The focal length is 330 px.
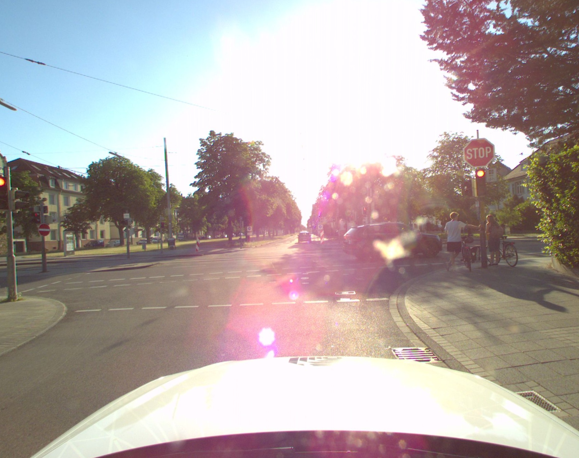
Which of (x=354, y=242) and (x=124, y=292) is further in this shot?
(x=354, y=242)

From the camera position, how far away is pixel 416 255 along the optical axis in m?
14.4

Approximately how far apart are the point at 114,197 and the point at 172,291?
56006mm

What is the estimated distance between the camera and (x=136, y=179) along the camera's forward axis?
59.3 m

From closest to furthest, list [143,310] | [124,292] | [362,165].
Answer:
[143,310] → [124,292] → [362,165]

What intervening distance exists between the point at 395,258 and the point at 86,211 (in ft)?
193

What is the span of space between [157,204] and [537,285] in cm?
6956

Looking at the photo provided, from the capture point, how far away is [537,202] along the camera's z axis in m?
8.58

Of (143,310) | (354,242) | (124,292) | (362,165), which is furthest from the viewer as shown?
(362,165)

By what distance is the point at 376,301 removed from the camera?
6980mm

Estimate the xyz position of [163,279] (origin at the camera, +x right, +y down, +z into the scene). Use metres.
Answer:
(-4.41, 1.76, 11.87)

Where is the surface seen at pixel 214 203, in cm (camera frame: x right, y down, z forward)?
(-841, -281, 3791)

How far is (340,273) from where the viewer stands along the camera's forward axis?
1105 centimetres

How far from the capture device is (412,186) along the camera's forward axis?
32541 millimetres

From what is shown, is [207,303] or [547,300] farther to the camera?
[207,303]

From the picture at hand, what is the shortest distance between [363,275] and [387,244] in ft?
13.8

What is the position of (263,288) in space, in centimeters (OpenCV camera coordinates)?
(-68, 161, 893)

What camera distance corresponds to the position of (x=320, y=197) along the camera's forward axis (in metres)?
55.5

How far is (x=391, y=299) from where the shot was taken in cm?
689

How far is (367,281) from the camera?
9.46 meters

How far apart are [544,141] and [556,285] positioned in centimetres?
553

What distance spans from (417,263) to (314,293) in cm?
654

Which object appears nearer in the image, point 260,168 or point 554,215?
point 554,215
